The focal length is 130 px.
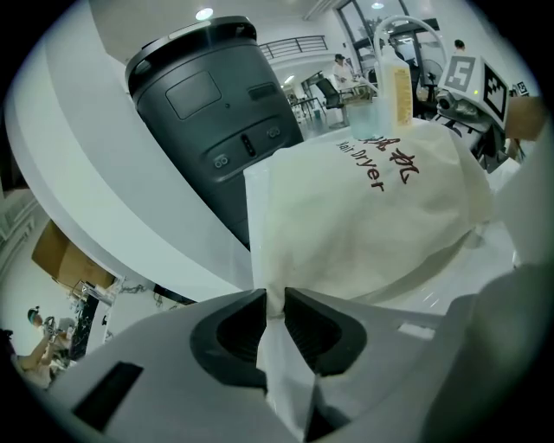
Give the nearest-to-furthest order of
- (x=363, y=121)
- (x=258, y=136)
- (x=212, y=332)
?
(x=212, y=332) < (x=363, y=121) < (x=258, y=136)

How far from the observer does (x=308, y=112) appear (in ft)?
11.136

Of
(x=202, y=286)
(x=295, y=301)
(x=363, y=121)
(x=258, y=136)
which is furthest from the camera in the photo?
(x=258, y=136)

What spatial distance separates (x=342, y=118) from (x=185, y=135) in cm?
346.0

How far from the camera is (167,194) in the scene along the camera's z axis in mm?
266

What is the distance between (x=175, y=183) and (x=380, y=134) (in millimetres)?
615

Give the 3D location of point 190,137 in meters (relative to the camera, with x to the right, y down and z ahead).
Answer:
(-0.279, -0.280, 0.339)

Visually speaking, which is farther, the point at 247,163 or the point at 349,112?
the point at 247,163

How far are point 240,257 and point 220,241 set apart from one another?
12.8 centimetres

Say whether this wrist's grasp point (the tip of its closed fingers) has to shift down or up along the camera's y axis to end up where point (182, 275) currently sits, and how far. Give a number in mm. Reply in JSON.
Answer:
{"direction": "down", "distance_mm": 91}

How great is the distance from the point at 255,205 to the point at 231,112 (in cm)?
37.7

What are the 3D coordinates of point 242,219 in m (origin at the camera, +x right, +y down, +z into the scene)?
(-0.150, -0.012, 0.579)

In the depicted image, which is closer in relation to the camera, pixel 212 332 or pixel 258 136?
pixel 212 332

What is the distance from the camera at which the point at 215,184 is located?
45.9cm

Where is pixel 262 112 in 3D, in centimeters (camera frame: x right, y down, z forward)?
(-4.8, -39.8, 39.2)

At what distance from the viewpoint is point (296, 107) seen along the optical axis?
3497 mm

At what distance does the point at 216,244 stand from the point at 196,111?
1.446ft

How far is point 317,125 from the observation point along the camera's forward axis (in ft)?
9.484

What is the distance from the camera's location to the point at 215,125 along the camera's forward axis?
353 millimetres

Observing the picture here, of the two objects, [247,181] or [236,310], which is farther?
[247,181]

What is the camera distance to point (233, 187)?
1.605 ft

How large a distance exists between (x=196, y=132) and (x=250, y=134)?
0.185 m

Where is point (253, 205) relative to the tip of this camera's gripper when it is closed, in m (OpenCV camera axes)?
(-0.048, -0.083, 0.117)

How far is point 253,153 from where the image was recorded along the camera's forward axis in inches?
17.90

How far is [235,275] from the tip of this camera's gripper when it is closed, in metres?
0.359

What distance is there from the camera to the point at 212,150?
393 millimetres

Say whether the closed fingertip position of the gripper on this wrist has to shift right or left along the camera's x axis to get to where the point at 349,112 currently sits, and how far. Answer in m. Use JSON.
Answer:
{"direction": "right", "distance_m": 0.180}
